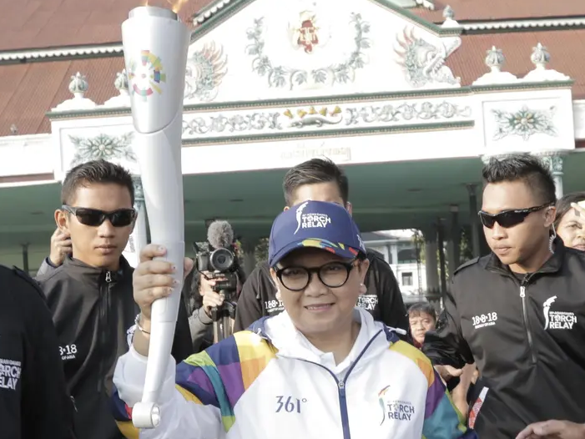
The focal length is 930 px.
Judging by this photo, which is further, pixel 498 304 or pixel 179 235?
pixel 498 304

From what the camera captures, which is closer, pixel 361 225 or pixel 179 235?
pixel 179 235

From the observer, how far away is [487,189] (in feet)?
13.1

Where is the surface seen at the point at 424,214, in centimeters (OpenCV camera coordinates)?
(353, -14, 2508)

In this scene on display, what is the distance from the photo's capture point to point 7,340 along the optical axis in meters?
2.07

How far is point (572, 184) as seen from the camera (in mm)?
20630

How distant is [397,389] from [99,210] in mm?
1780

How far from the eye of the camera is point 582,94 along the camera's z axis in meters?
17.0

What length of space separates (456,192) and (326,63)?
6.18 metres

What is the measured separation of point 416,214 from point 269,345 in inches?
888

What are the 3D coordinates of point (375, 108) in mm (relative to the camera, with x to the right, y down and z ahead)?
(1428, -1917, 16202)

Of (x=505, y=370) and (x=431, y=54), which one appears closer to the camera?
(x=505, y=370)

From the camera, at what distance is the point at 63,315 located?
3.78m

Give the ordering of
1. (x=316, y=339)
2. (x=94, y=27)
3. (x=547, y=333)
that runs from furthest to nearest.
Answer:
(x=94, y=27), (x=547, y=333), (x=316, y=339)

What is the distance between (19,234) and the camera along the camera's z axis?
81.4 feet

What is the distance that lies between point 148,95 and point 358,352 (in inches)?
40.0

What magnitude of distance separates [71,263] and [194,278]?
1.81 m

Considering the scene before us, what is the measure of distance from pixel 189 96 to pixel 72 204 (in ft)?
41.1

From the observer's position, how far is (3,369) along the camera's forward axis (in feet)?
6.72

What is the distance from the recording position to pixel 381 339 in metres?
2.69

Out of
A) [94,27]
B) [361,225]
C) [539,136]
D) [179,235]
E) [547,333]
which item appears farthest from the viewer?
[361,225]

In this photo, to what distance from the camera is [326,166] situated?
4358 mm

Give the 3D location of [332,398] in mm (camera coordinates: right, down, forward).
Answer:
(110, 495, 2562)
